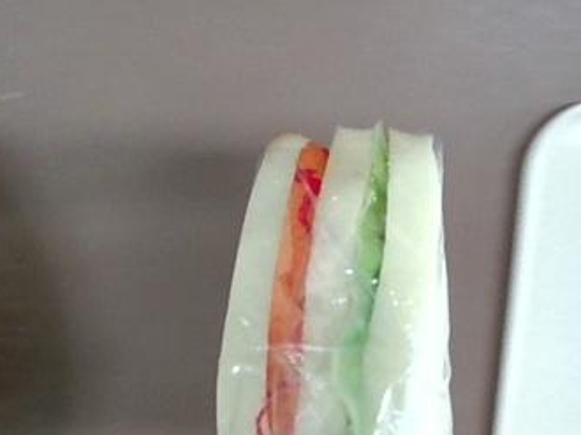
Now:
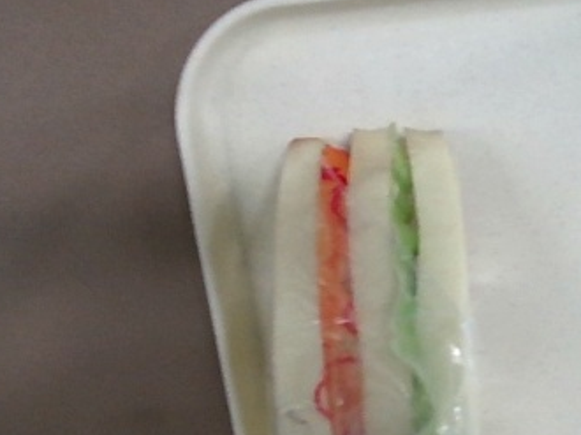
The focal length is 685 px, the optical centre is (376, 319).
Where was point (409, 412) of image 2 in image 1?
moved
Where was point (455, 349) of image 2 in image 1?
moved
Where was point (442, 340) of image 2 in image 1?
moved
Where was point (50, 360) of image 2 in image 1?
hidden
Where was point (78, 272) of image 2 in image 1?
hidden
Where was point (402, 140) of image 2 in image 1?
moved
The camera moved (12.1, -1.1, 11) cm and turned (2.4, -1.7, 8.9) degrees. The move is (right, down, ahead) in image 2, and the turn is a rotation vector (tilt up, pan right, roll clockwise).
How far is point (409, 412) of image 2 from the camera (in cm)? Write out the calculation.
Same point in image 1: it moved, so can't triangulate
Depth by eye ~ 13.7 cm
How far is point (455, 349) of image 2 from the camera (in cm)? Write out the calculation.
Same point in image 1: it moved, so can't triangulate
Depth by eye ~ 14.2 cm
